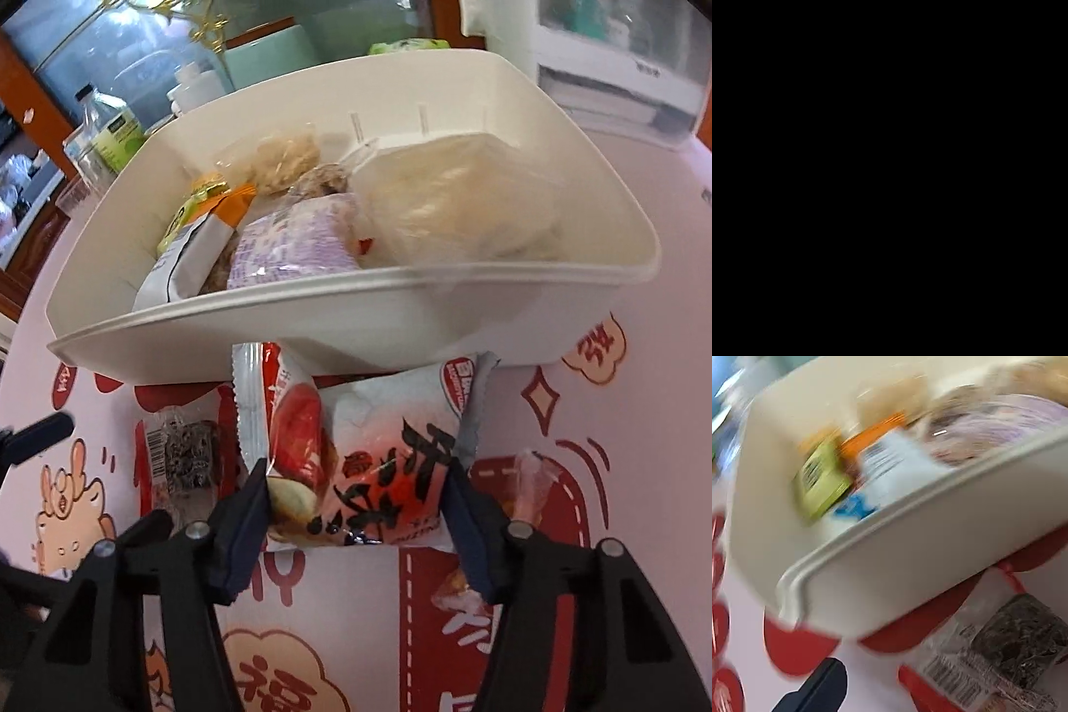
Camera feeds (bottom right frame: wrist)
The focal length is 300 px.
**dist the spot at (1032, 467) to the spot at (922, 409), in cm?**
16.5 centimeters

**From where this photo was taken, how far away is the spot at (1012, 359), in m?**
0.297 meters

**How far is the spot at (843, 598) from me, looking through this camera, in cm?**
13.1 centimeters

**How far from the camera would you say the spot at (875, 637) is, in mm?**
168 millimeters

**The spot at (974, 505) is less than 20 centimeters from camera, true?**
Yes

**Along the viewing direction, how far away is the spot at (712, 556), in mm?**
288 millimeters

